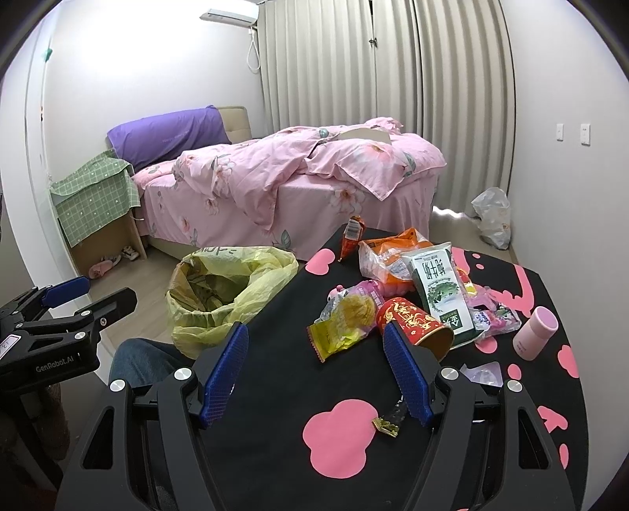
From where the camera stands, is the spot at (x=233, y=411) or the spot at (x=429, y=127) closer?
A: the spot at (x=233, y=411)
B: the spot at (x=429, y=127)
A
Now determine: the spot at (x=326, y=120) or the spot at (x=476, y=209), which is farther from the camera?
A: the spot at (x=326, y=120)
B: the spot at (x=476, y=209)
A
Camera distance of the spot at (x=308, y=82)?
A: 4.1 m
B: 1.1 m
C: 2.1 m
D: 0.5 m
C
Can you tell if the spot at (x=464, y=363) is more than 0.2 m away from the camera?
A: Yes
B: No
A
Give the depth of the spot at (x=479, y=213) relative to the camera.
A: 0.5 m
B: 0.9 m
C: 1.5 m
D: 2.5 m
C
